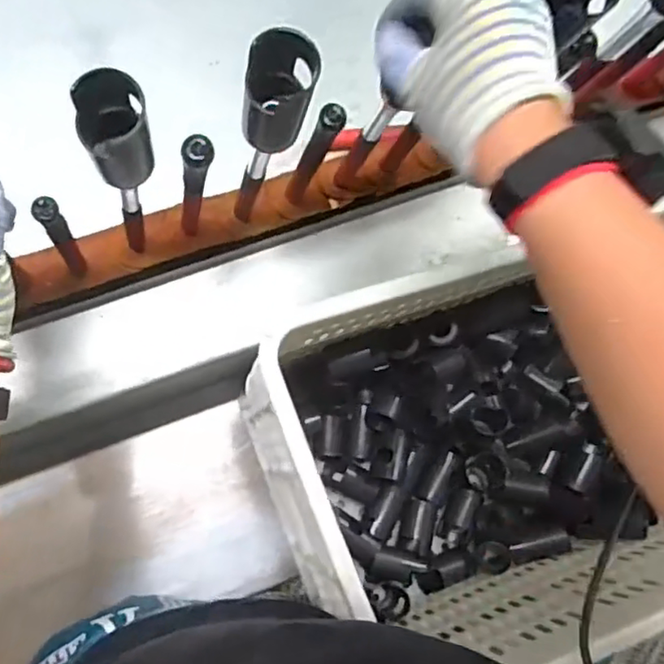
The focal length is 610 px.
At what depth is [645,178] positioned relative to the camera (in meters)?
0.385

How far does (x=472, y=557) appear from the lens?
29.63 inches

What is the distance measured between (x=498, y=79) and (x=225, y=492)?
56.3 cm

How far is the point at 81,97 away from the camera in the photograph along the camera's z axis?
348 mm

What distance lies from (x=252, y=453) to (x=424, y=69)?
50.7 cm

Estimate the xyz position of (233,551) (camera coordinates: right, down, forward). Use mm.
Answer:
(-129, 286, 748)

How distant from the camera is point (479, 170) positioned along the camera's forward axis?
1.228ft

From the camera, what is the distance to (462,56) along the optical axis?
36.9cm

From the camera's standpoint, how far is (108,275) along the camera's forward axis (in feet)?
1.840

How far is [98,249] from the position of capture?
1.793 ft

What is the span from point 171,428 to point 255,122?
44.1 centimetres

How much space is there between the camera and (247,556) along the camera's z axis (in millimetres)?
751

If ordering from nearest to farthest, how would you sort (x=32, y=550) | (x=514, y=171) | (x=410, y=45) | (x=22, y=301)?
1. (x=514, y=171)
2. (x=410, y=45)
3. (x=22, y=301)
4. (x=32, y=550)

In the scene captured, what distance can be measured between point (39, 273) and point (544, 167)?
0.413 meters

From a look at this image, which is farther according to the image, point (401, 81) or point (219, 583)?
point (219, 583)

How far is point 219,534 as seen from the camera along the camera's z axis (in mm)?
748

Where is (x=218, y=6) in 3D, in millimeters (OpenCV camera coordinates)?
(-130, -343, 702)

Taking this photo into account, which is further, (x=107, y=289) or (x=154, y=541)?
(x=154, y=541)

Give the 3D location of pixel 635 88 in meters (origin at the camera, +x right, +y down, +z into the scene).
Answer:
(0.298, -0.237, 0.715)

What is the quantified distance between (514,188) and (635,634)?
1.165 feet

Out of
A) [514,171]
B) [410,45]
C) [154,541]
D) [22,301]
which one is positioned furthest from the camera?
[154,541]

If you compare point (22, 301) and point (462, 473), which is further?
point (462, 473)

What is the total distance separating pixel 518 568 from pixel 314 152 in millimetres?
526
